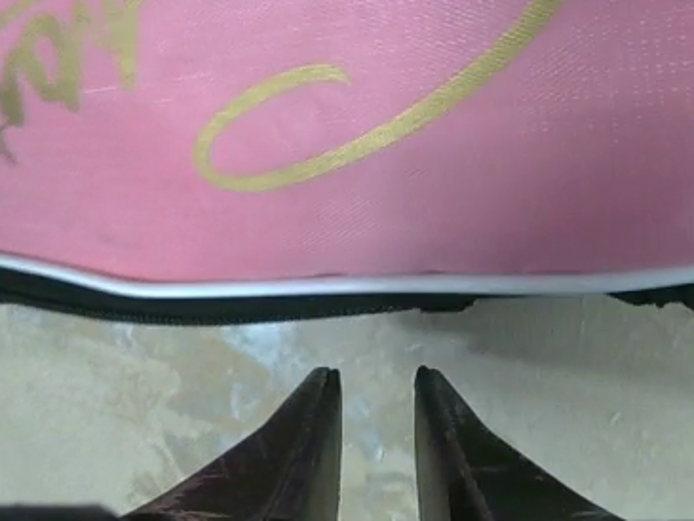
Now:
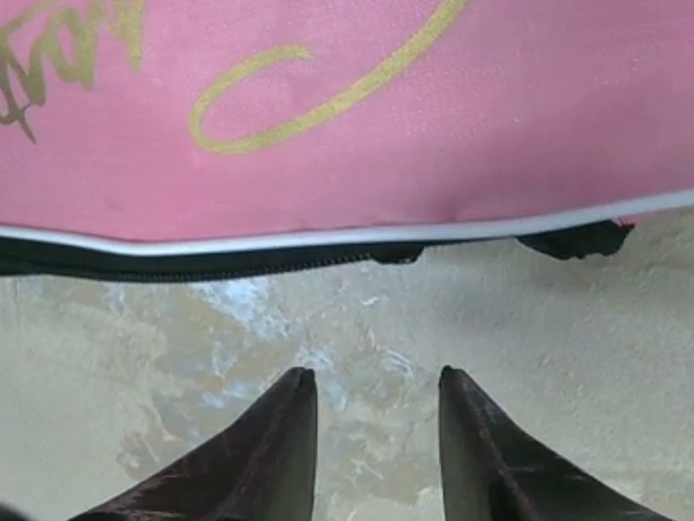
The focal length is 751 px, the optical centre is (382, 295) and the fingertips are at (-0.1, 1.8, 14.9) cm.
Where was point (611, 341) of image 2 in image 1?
out of view
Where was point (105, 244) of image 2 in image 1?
[101, 281]
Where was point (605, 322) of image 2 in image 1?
[689, 379]
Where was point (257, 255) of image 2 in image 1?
[280, 301]
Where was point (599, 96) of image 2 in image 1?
out of view
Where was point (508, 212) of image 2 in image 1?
[586, 266]
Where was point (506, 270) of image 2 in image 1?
[577, 324]
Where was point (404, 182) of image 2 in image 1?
[457, 230]
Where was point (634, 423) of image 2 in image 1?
out of view
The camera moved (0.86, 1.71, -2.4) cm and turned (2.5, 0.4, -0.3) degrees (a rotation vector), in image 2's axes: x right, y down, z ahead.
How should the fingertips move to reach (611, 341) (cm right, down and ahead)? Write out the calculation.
Same point in image 1: out of view, so can't triangulate
Estimated depth: about 17.2 cm
Right of the camera = (x - centre x) * depth / focal length = (611 - 382) * 17.2 / 751 = 5.2 cm
Down from the camera = (y - centre y) * depth / focal length = (341 - 295) * 17.2 / 751 = 1.1 cm
From the fingertips = (right, down, depth) - fingertips = (5.2, 1.1, 17.2) - (-0.1, 1.8, 14.9) = (5.3, -0.7, 2.3) cm
Is that point where the fingertips would close? no
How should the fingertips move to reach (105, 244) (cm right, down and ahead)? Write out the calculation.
Same point in image 1: (101, 281)
Lens distortion: small
Corrected for the turn = (101, 281) rotated by (-2.5, -0.4, 0.3) degrees = (95, 312)
Parallax in y = 312 - 244 = 68 px
Pixels from centre = 312 - 295 = 17 px
Depth = (focal length * move down - pixels from centre * move ahead) / parallax = (751 * 1.71 - 17 * (-2.4)) / 68 = (1284.21 - (-40.8)) / 68 = 1325.01 / 68 = 19.5 cm
Right of the camera = (x - centre x) * depth / focal length = (105 - 382) * 19.5 / 751 = -7.2 cm
Down from the camera = (y - centre y) * depth / focal length = (244 - 295) * 19.5 / 751 = -1.3 cm
From the fingertips = (right, down, depth) - fingertips = (-7.2, -1.3, 19.5) - (-0.1, 1.8, 14.9) = (-7.1, -3.1, 4.6) cm
Is that point where the fingertips would close? no
